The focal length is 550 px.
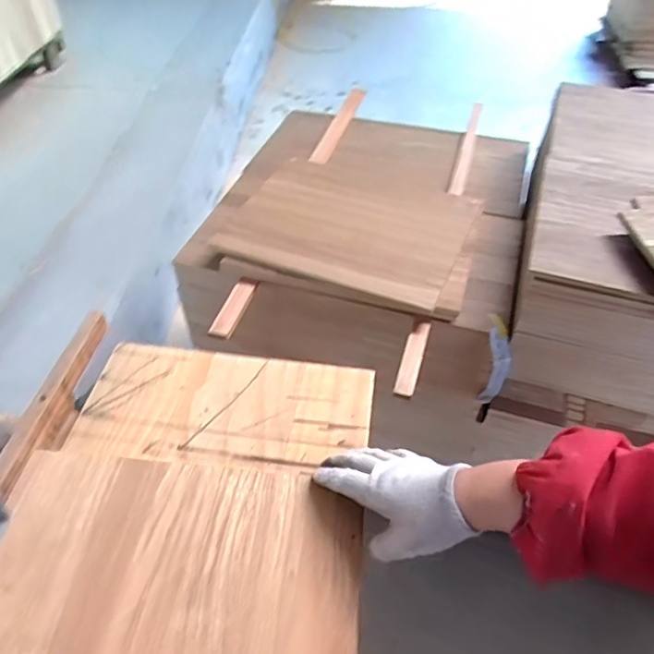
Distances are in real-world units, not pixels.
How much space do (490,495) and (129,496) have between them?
1.081ft

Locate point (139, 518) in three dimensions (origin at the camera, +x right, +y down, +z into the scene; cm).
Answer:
(-17.4, 17.7, 50.6)

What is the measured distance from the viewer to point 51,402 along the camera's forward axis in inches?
22.93

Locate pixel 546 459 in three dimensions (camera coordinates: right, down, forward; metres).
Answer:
(0.159, 0.096, 0.396)

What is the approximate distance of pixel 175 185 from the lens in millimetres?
1869

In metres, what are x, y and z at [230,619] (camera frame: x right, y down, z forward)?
(-0.079, 0.241, 0.450)

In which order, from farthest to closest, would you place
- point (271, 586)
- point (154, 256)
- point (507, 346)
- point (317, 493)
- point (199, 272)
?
point (154, 256), point (199, 272), point (507, 346), point (317, 493), point (271, 586)

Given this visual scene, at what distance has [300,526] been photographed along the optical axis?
1.665 ft

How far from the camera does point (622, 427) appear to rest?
1.039 meters

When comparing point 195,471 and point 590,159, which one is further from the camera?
point 590,159

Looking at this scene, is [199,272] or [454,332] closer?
[454,332]

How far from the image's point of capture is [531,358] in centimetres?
90.9

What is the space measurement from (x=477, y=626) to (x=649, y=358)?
0.657m

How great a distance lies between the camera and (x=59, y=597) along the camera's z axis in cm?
46.1

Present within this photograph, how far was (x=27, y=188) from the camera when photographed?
1708mm

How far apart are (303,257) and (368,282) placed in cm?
12.9

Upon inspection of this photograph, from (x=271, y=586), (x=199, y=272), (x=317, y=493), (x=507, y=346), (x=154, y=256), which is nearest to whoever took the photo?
(x=271, y=586)

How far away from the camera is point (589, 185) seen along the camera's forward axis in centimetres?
93.8

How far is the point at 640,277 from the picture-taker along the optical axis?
2.561 feet

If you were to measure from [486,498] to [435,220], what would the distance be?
2.372ft

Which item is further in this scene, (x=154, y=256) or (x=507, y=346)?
(x=154, y=256)

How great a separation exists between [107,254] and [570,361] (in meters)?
1.293

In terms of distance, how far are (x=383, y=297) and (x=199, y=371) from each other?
1.245ft
